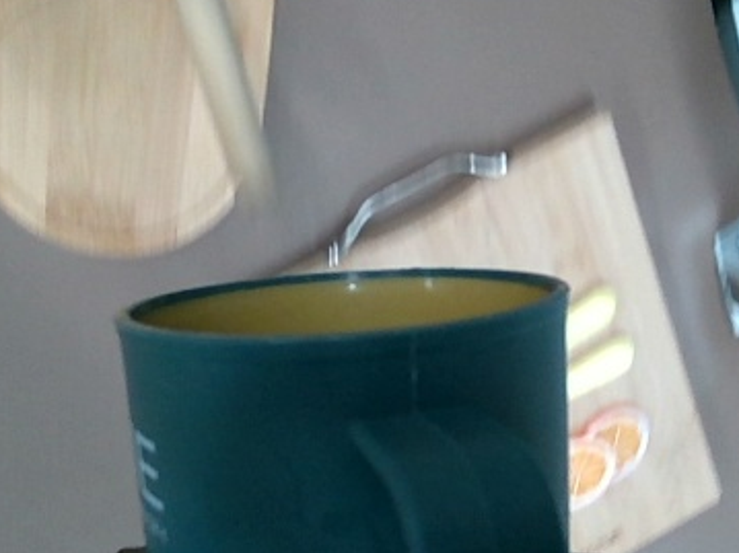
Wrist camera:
1. How far apart are the spot at (350, 58) and the cup near (346, 484) in real space, point to point? Report lengths in inches. No need to be exact.
13 inches
2. What distance separates the spot at (449, 379) from the camera? Report lengths in inches. No need to be exact.
4 inches
3. quick check: the cup near (346, 484) or the spot at (301, 286) closer to cam?
the cup near (346, 484)
4. Distance of the spot at (13, 350) from the lens? Report lengths in inches. No need to be exact.
17 inches
5. does the spot at (328, 21) sit further than 6.5 inches away from the lens
Write 1 for yes and 0 for no.
1
6. Can you tell how far the spot at (346, 465) is from the camera? Report lengths in inches. No need to be exact.
4 inches
